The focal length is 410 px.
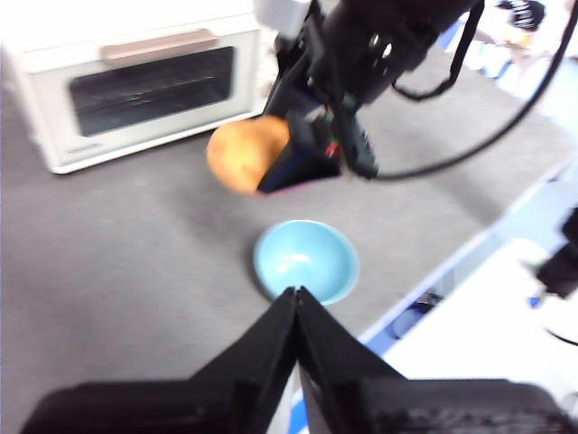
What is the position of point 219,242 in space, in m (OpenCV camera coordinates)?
(-0.101, 0.033, 0.540)

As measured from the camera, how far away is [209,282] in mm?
502

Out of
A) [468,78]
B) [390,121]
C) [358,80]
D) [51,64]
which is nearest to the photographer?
[358,80]

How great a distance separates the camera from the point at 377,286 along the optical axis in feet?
1.783

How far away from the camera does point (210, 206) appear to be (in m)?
0.574

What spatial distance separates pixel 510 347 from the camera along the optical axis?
52.1cm

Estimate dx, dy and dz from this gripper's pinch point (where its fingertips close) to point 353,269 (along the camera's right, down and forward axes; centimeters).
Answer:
(6.8, 3.3, 36.7)

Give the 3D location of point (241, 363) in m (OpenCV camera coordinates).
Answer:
(-0.011, 0.030, 0.084)

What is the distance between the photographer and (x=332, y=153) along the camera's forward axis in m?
0.331

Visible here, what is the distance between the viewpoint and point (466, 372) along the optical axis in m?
0.490

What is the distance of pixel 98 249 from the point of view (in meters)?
0.502

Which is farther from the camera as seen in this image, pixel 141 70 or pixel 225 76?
pixel 225 76

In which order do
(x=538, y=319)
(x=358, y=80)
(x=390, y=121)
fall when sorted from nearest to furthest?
(x=358, y=80) < (x=538, y=319) < (x=390, y=121)

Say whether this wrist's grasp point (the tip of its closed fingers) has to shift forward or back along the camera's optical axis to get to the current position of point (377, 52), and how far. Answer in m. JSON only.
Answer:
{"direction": "forward", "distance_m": 0.177}

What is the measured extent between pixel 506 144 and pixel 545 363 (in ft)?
1.438

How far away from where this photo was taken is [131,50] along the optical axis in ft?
1.454

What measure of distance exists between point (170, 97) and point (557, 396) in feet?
2.013

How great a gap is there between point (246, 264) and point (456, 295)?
28.8cm

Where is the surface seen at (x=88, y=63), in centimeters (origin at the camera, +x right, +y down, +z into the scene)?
(-22.6, -16.8, 45.1)

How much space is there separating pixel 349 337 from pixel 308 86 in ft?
0.978

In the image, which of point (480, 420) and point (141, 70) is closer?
point (480, 420)

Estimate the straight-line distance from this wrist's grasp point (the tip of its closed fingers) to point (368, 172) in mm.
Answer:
220

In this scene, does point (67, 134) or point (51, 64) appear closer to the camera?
point (51, 64)

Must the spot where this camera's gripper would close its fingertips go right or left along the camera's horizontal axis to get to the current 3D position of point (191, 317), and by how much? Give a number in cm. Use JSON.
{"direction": "left", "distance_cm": 12.0}

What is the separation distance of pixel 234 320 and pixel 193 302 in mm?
53

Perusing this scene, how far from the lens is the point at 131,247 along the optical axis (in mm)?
511

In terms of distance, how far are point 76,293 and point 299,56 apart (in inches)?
13.86
